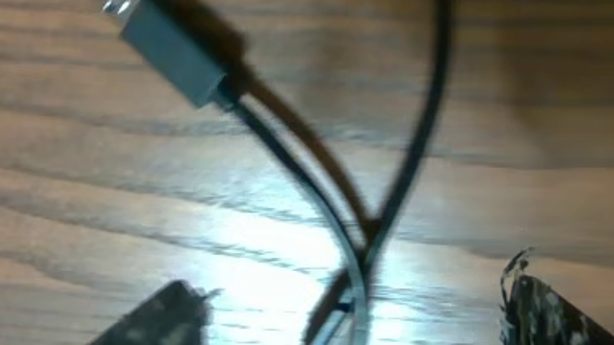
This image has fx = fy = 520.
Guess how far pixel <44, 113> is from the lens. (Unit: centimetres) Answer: 15.2 cm
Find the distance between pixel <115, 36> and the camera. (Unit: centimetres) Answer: 14.1 cm
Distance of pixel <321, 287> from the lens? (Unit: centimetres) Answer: 15.5 cm
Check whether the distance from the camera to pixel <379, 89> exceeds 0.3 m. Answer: no
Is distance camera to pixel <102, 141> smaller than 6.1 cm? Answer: no
